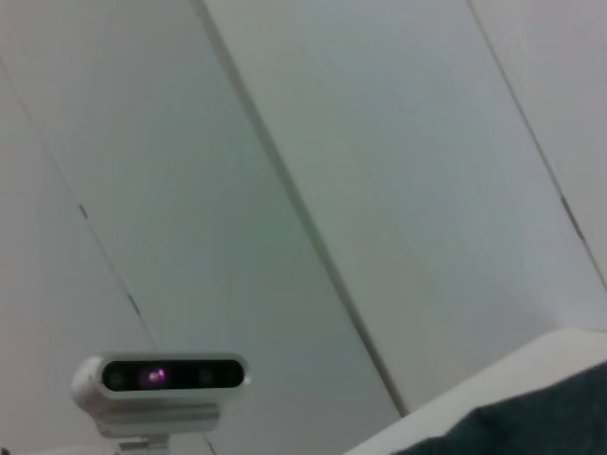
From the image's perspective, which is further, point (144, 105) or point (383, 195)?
point (144, 105)

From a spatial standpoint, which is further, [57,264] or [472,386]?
[57,264]

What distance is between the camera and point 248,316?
1.48 metres

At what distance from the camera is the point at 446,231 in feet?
3.15

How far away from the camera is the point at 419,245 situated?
105.0 centimetres

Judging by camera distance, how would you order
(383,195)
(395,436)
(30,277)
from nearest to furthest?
1. (395,436)
2. (383,195)
3. (30,277)

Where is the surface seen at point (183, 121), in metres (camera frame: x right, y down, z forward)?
(-0.219, -0.193, 1.429)

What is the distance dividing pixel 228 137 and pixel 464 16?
0.79 m

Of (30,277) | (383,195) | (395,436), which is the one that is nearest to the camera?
(395,436)

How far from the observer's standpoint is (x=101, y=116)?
55.43 inches

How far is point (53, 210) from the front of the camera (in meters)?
1.41

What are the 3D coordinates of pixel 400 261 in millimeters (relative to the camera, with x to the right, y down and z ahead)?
(141, 49, 1135)

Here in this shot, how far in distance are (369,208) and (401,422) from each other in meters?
0.38

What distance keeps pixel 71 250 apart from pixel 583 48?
3.444 feet

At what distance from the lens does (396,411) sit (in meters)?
1.54

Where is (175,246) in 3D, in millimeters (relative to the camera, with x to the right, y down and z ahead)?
(-238, 36, 1450)

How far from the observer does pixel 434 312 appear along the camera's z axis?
44.27 inches

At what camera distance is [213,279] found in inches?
57.64

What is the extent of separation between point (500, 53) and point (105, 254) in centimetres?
93.4

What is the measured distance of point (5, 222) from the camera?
4.596 ft

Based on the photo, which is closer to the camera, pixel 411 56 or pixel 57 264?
pixel 411 56

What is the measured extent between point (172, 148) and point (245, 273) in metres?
0.27

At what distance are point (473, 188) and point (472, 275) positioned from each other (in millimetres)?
148
